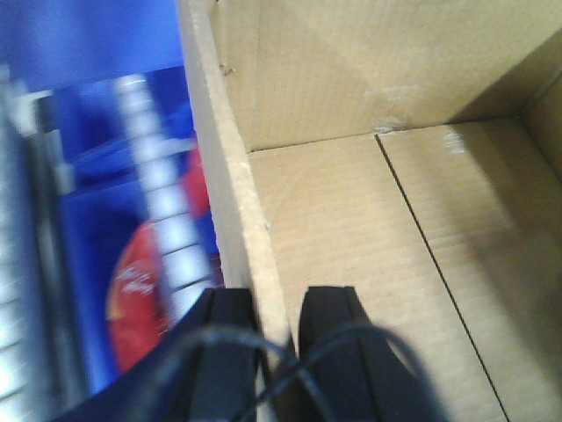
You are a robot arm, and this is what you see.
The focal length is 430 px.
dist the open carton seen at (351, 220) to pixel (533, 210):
15.6 cm
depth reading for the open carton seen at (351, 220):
33.6 cm
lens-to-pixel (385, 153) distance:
37.3 cm
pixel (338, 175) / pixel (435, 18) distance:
13.3 cm
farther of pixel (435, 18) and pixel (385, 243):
Pixel (385, 243)
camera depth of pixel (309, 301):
9.9 cm
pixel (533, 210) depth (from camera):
36.1 cm
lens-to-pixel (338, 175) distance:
35.5 cm
